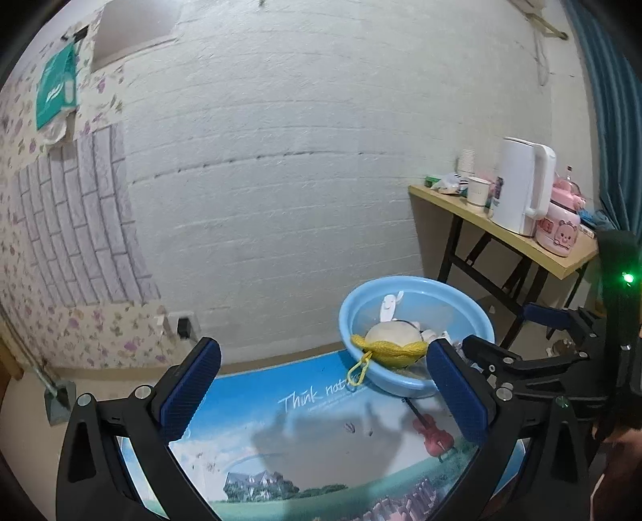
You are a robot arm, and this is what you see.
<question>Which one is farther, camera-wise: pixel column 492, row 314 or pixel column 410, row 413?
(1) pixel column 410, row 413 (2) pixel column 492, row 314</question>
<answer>2</answer>
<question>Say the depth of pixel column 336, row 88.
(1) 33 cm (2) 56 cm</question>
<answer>2</answer>
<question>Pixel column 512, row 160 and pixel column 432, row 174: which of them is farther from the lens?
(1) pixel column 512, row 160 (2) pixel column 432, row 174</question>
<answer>2</answer>
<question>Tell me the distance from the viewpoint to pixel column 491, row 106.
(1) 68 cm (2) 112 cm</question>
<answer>1</answer>
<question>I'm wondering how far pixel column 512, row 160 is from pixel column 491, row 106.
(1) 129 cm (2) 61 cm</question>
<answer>2</answer>
